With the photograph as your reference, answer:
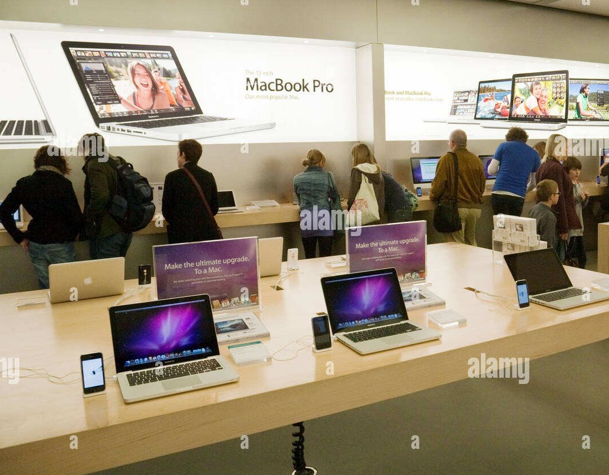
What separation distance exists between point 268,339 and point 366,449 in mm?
968

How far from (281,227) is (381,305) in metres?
3.66

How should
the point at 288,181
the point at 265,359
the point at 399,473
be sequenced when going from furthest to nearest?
the point at 288,181
the point at 399,473
the point at 265,359

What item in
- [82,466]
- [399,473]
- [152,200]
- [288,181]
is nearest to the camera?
[82,466]

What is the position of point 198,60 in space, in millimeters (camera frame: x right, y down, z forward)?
(-1044, -1746, 5668)

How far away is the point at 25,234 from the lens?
173 inches

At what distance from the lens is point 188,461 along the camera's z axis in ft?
9.22

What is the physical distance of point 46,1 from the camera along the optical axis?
4.73 meters

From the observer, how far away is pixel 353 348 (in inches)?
82.4

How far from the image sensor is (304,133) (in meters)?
6.23

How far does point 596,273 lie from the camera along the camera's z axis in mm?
3088

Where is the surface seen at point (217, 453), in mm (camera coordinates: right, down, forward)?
(-438, 1093, 2868)

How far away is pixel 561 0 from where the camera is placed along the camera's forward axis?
22.5 feet

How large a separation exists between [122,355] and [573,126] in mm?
7936

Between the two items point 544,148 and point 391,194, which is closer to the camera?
point 391,194

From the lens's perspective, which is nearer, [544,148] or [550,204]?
[550,204]

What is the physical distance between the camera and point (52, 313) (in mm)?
2790

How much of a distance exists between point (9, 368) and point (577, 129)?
8.19 meters

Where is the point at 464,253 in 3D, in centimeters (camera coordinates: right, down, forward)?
(110, 11, 381)

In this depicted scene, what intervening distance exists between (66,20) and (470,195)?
403 cm

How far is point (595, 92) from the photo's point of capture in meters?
8.12

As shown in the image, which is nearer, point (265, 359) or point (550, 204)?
point (265, 359)

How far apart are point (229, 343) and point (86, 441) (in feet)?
2.41
